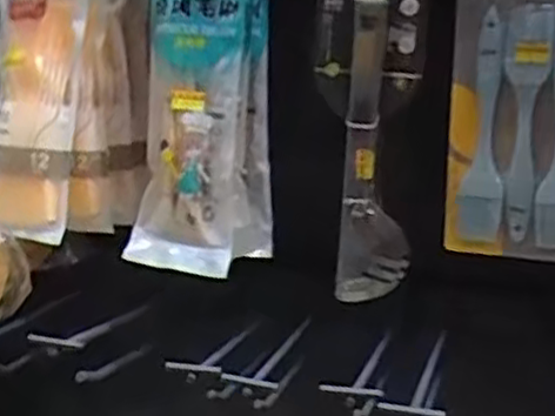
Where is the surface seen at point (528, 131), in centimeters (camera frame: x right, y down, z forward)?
(18.3, -5.6, 58.5)

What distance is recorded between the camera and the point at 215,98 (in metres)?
0.554

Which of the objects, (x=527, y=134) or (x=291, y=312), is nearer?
(x=527, y=134)

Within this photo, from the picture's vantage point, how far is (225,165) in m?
0.561

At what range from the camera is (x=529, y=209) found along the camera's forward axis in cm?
58.8

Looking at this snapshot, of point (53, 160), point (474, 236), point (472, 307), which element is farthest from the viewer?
point (472, 307)

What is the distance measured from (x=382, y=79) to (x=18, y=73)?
25.4 centimetres

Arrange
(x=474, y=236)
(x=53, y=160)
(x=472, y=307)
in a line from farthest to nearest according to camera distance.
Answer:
1. (x=472, y=307)
2. (x=474, y=236)
3. (x=53, y=160)

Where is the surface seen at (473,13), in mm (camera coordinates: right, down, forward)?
(143, -142, 582)

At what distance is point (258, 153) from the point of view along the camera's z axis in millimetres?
602

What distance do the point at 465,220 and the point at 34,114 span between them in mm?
316

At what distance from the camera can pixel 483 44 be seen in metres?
0.582

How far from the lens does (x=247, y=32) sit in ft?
1.855

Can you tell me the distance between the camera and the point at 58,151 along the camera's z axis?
1.808 feet

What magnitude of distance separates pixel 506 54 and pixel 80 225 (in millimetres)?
331

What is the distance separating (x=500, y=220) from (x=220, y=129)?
0.717 feet

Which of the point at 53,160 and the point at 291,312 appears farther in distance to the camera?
the point at 291,312

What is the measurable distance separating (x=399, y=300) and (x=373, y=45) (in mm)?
332

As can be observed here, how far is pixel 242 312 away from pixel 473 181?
375 mm

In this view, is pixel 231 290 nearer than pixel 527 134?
No

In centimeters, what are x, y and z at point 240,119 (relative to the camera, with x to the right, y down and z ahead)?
(-2.6, -6.2, 56.8)

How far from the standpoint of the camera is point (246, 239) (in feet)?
1.942

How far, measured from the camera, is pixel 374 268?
2.013ft
